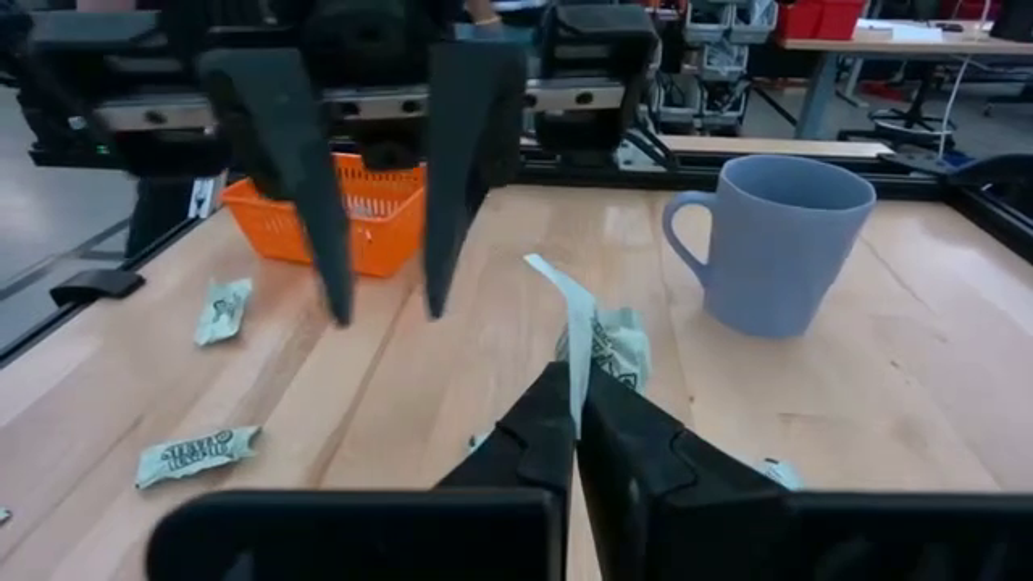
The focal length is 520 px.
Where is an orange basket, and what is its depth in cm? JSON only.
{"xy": [384, 192], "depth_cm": 47.1}
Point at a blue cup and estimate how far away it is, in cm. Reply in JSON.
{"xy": [762, 289], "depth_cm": 32.3}
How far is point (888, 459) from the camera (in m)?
0.265
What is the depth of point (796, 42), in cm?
181.2
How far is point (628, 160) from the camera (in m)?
0.550
